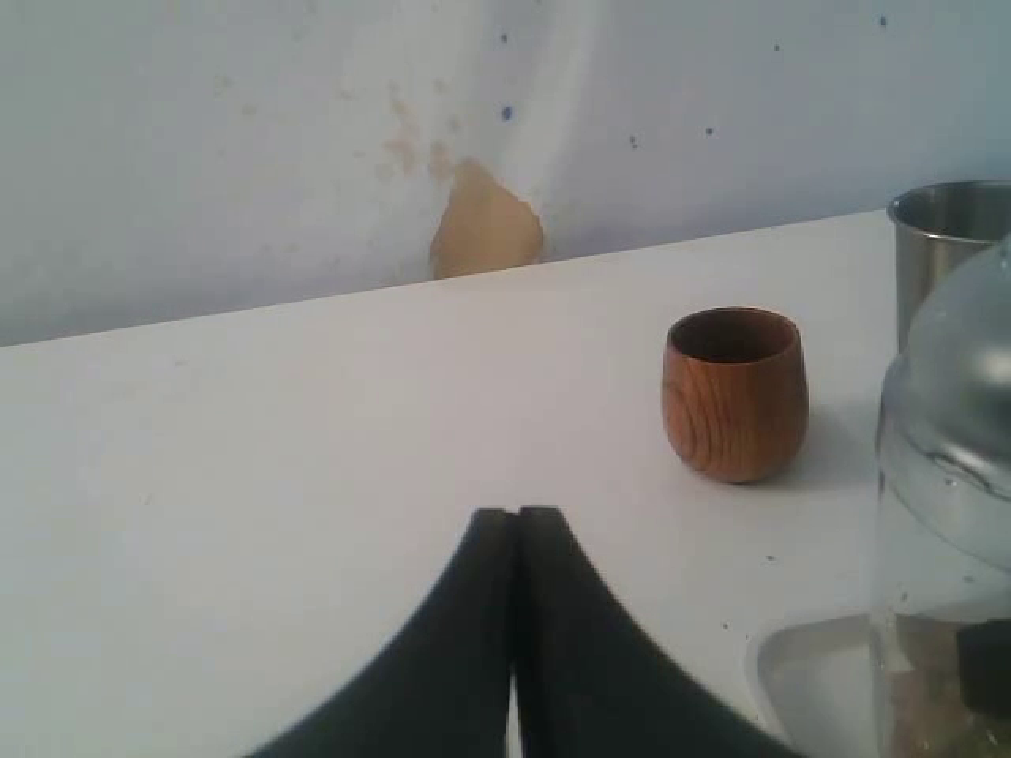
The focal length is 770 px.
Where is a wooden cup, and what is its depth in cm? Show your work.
Pixel: (735, 397)
Opposite edges: (734, 307), (734, 484)
Apparent size = 484 − 307 = 177 px
Actual size ≈ 9.5 cm
Distance = focal length × actual size / apparent size = 770 × 9.5 / 177 = 41.3 cm
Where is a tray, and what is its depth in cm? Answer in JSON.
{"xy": [800, 664], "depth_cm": 31.1}
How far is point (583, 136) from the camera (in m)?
0.72
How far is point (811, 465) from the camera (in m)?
0.42
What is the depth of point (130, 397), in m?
0.61
